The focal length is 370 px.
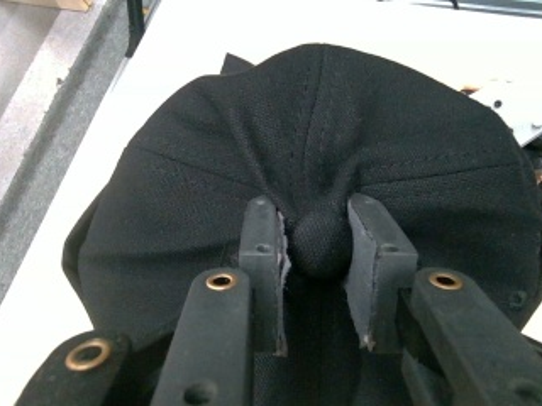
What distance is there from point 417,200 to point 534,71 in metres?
0.185

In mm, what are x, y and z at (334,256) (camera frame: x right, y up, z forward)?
(18, -15, 103)

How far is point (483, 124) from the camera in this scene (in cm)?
13.1

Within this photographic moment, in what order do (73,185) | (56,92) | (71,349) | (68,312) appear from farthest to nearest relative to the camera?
(56,92), (73,185), (68,312), (71,349)

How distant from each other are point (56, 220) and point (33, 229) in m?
0.937

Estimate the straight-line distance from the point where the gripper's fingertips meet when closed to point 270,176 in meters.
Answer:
0.023

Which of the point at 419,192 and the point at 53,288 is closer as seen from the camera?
the point at 419,192

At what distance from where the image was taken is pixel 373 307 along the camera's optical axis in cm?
8.3

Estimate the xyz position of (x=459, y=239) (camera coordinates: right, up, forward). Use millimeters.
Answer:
(61, -12, 118)

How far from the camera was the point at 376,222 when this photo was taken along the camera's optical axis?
0.091 metres

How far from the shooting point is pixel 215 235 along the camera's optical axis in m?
0.123

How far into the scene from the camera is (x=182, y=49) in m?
0.498

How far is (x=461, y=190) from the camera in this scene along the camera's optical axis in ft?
0.380

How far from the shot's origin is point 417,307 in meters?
0.071

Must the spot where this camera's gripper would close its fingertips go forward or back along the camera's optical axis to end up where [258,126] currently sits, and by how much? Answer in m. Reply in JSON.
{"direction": "forward", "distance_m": 0.020}

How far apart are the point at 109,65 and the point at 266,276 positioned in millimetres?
1518

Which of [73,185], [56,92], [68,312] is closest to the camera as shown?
[68,312]

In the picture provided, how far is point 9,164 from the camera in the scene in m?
1.331

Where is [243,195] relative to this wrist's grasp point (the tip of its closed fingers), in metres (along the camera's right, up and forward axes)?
(-0.020, 0.010, 0.015)

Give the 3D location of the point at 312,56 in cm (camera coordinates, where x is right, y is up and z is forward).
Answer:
(1.6, 5.8, 14.4)

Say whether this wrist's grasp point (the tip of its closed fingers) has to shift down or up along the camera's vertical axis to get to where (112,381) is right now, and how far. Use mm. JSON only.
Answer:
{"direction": "down", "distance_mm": 19}

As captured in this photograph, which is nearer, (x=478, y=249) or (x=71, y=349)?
(x=71, y=349)

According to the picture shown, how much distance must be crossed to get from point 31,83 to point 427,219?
1.698 metres

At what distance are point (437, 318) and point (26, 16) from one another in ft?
6.523

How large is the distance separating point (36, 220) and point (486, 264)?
55.78 inches

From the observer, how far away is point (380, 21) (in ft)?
1.437

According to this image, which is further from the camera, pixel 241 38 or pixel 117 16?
pixel 117 16
